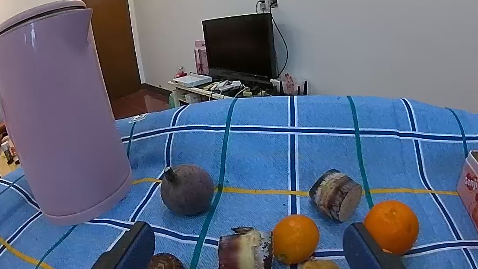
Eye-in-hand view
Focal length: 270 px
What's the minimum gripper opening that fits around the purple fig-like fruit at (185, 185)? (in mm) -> 50 mm
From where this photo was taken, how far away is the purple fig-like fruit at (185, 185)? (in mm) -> 231 mm
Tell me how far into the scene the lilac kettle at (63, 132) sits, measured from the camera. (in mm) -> 214 mm
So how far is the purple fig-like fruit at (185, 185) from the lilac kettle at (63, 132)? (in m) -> 0.135 m
